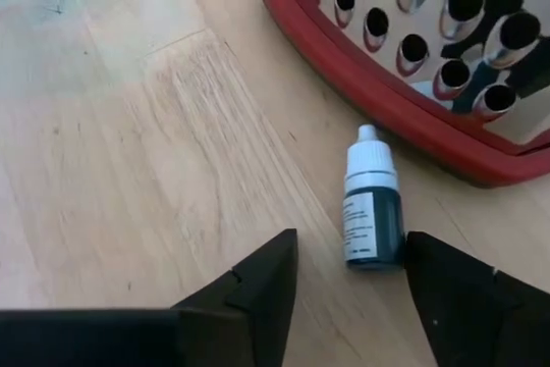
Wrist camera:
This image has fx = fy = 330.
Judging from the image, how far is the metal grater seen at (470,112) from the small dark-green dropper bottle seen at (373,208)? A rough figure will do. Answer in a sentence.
As the crow flies, the metal grater seen at (470,112) to the small dark-green dropper bottle seen at (373,208) is 4 centimeters.
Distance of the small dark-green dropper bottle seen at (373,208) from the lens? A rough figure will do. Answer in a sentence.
Looking through the camera, the small dark-green dropper bottle seen at (373,208) is about 10 centimeters away.
